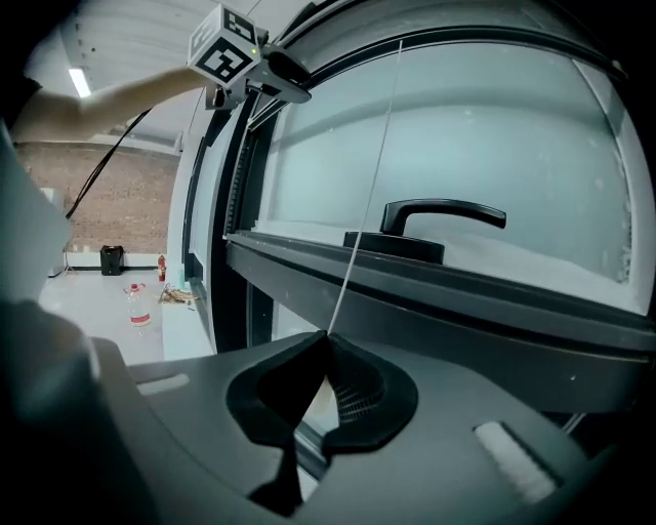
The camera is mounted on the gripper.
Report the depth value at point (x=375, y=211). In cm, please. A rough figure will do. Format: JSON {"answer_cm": 24}
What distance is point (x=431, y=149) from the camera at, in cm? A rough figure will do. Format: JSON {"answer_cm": 18}
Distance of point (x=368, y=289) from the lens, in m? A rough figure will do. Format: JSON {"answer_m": 0.16}
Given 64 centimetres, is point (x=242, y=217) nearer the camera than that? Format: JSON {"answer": true}
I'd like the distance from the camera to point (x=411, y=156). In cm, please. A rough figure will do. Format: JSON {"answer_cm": 20}
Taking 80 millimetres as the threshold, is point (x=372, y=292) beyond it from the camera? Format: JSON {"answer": true}
